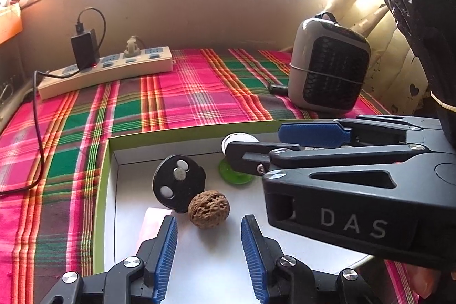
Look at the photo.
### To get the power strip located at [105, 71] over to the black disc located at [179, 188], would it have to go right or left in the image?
Right

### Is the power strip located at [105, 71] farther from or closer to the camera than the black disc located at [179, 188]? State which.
Farther

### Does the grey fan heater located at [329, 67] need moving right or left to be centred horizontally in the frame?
Left

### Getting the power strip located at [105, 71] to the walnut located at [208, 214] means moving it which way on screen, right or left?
Right

